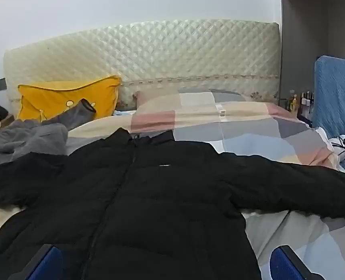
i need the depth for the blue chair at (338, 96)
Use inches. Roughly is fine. approx. 41 in
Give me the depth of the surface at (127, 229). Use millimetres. approx. 410 mm
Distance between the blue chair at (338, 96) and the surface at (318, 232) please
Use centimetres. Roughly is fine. approx. 89 cm
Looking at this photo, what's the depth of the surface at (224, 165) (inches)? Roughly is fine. approx. 25 in
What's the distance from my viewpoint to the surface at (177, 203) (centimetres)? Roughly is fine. approx. 51 cm
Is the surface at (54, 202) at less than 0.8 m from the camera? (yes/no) yes
